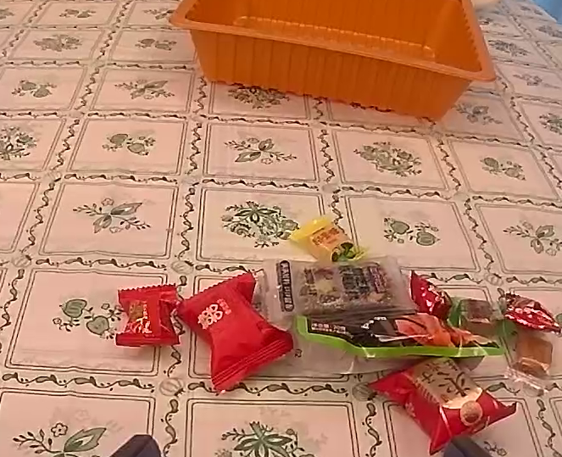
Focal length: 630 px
Q1. Next: pixel (468,297) or pixel (403,130), which is closer to the camera? Reply in plain English.
A1. I'd say pixel (468,297).

Q2. Could you estimate how far pixel (119,13) is from the camera? No need to be exact. Reply in plain English.
A2. It's about 670mm away.

Q3. Quick one: pixel (549,57) or pixel (492,419), which is farther out from the camera? Reply in plain English.
A3. Looks like pixel (549,57).

Q4. Looking at this photo, what's the depth of pixel (286,372)? No need to be exact. Reply in plain English.
A4. Looks like 333mm.

Q5. Give me the depth of pixel (223,20). No need to be exact. Reply in plain English.
A5. It's roughly 621mm from the lens.

Q6. how far is pixel (286,372) from pixel (492,419) in real life
No need to be exact. Reply in plain English.
A6. I get 112mm.

